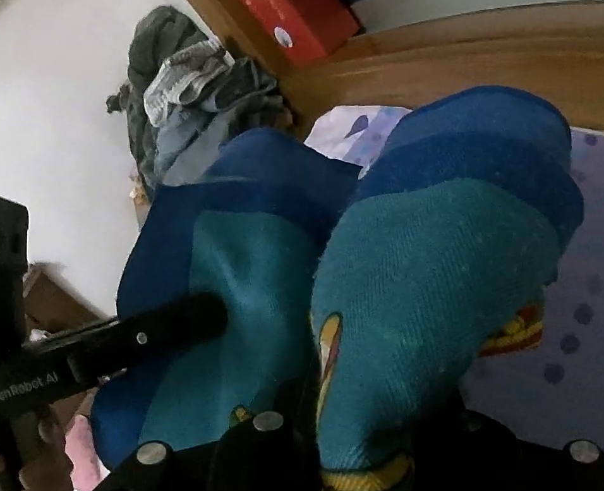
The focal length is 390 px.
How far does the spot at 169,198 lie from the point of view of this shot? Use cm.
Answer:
The distance from the camera to the spot at 169,198 is 21.9 centimetres.
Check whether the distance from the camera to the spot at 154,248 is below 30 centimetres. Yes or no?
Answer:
yes
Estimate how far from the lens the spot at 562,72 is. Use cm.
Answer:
The depth of the spot at 562,72 is 24.0 centimetres.
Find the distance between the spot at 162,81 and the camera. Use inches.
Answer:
The spot at 162,81 sits 24.5 inches from the camera.
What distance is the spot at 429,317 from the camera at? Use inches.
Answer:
Along the camera's viewing axis, the spot at 429,317 is 2.5 inches out.
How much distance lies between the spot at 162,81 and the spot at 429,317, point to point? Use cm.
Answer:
distance from the spot at 162,81 to the spot at 429,317 is roughly 69.4 centimetres
